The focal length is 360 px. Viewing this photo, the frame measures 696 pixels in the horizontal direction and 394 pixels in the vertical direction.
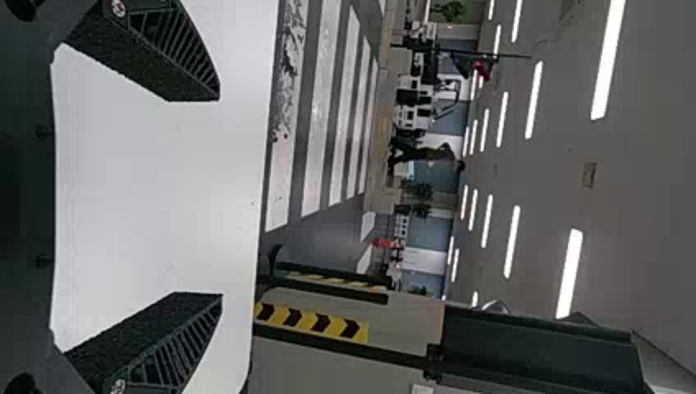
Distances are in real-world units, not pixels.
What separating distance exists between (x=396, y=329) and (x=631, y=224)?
2.14 metres

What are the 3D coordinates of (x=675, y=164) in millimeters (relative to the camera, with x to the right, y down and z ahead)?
(2217, -210, 2435)

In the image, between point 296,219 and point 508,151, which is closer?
point 296,219

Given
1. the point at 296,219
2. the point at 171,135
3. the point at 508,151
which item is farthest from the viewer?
the point at 508,151

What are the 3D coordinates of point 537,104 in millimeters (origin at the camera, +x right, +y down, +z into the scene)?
(2981, -1480, 5746)

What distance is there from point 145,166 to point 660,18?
3912 millimetres

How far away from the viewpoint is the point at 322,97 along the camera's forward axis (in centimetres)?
331.7

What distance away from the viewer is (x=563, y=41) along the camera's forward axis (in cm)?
489.3

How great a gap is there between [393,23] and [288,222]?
4.96 metres

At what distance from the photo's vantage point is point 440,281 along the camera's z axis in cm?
1143.5

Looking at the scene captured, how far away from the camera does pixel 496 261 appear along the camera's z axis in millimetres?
6937

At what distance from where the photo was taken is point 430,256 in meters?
11.55

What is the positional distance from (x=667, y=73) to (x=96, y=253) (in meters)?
3.62

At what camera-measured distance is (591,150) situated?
3671mm

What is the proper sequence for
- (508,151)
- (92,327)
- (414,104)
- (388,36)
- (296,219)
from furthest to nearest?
(414,104), (508,151), (388,36), (296,219), (92,327)

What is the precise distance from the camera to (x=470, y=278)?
934.4 cm

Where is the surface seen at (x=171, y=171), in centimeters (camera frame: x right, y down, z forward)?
(-18.5, -2.4, 36.2)

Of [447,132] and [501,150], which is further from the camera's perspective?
[447,132]

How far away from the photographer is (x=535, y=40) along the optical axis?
631.5 cm

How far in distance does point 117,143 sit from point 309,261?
342.8 centimetres

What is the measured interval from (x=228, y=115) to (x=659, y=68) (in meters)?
3.56

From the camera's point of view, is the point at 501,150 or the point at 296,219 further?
the point at 501,150

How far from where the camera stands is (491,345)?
4.613 ft
